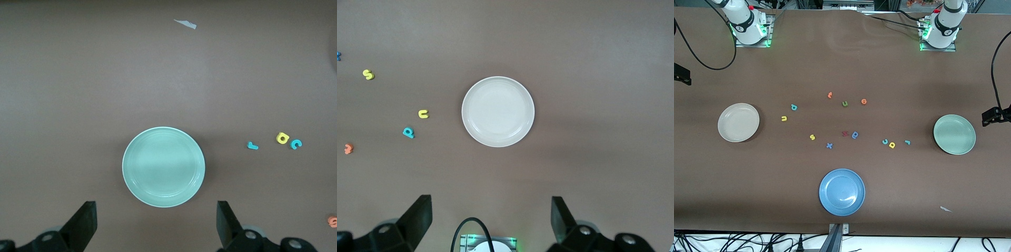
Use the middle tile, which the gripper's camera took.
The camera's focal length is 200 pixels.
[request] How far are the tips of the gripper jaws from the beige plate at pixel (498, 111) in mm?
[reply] 424
